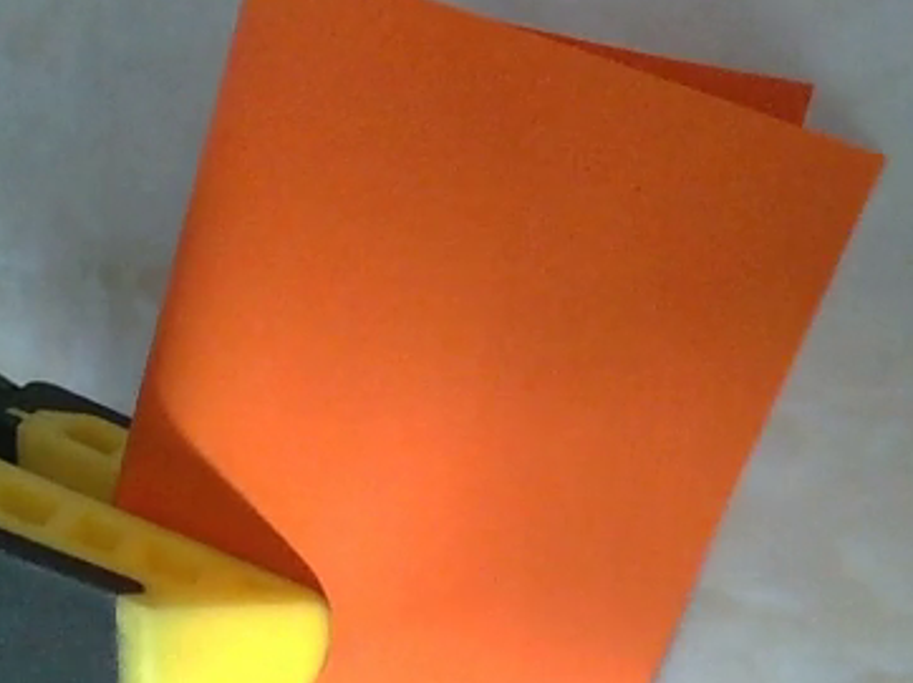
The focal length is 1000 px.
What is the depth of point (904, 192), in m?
0.133
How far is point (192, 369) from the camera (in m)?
0.154
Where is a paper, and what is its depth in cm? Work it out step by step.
Location: (515, 422)
Opposite edges: (128, 456), (687, 602)
Apparent span = √((687 − 128)² + (602 − 456)²) = 578 px
True span ≈ 9.0 cm
Depth = focal length × true span / apparent span = 1000 × 9.0 / 578 = 15.6 cm
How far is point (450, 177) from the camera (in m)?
0.137
